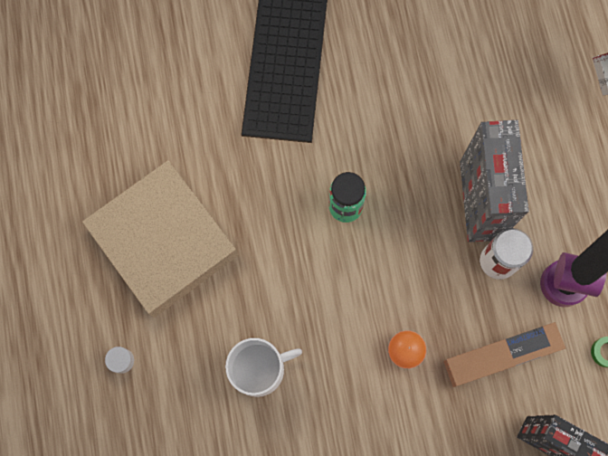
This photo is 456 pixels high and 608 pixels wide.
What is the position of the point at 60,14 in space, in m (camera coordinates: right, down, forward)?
(-0.466, -0.409, 1.635)

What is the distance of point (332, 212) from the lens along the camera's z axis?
4.938ft

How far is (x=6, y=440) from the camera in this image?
1.46m

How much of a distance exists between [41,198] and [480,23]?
2.884 feet

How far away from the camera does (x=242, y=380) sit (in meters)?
1.47

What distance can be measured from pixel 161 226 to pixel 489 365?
1.989 ft

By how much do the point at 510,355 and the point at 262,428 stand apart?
437 mm

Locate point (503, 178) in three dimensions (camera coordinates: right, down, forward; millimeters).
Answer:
(310, -77, 1330)

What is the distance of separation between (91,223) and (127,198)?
0.242ft

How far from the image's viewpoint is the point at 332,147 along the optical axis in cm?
156.6

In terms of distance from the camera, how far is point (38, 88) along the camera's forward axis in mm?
1602

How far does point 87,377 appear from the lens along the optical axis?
4.851ft

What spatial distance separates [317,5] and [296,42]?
83 millimetres

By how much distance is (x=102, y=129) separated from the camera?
1581 mm

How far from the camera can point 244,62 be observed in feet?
5.27

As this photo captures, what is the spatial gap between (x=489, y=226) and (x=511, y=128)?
0.17 meters

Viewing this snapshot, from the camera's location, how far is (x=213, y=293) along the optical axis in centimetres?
150.8

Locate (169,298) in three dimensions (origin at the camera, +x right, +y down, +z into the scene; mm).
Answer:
(-228, 119, 1452)
